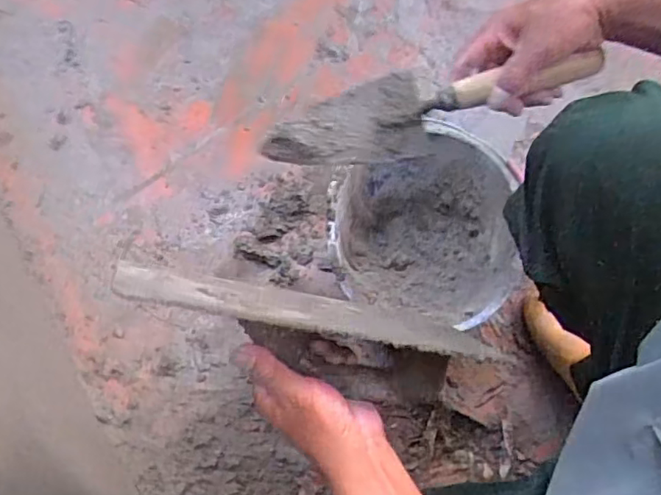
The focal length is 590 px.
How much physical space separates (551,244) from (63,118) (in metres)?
0.866

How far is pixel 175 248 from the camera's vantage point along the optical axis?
0.883m

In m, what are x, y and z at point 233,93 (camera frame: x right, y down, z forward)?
(-0.170, -0.270, 1.039)

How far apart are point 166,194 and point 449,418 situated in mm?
539

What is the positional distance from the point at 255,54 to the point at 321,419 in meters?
0.819

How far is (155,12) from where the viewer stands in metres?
1.133

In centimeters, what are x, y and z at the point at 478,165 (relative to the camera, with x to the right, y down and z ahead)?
(19.7, -10.8, 78.3)

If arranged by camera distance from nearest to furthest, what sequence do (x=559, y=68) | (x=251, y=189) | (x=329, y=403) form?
(x=329, y=403) → (x=559, y=68) → (x=251, y=189)

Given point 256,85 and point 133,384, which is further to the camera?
point 256,85

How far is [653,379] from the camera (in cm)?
34.3

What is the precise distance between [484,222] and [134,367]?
51.5 centimetres

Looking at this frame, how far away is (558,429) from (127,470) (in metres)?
0.552

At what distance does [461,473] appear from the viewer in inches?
29.98

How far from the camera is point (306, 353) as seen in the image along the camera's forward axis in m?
0.481

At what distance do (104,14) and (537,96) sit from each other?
2.977 ft

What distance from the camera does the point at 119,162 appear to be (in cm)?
97.1

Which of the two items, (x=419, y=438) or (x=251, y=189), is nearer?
(x=419, y=438)

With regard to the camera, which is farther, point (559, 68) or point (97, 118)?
point (97, 118)

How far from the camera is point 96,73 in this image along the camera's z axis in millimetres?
1059

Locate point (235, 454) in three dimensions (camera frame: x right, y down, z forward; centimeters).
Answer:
(-12.3, 26.9, 76.8)

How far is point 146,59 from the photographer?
1.084 m

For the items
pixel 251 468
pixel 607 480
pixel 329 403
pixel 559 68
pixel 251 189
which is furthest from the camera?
pixel 251 189

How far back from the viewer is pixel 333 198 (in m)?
0.708
